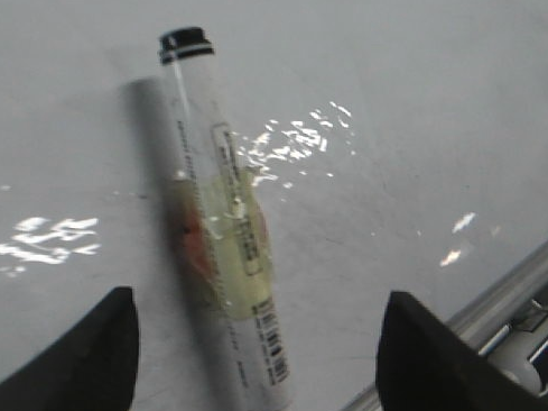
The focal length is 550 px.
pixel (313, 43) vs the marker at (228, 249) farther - pixel (313, 43)
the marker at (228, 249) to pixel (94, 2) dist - 8.2 centimetres
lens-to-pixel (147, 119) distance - 16.7 centimetres
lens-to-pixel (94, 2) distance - 15.8 centimetres
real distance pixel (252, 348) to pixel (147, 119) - 7.5 centimetres
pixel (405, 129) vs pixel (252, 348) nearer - pixel (252, 348)
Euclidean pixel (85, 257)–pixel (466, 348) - 10.2 centimetres
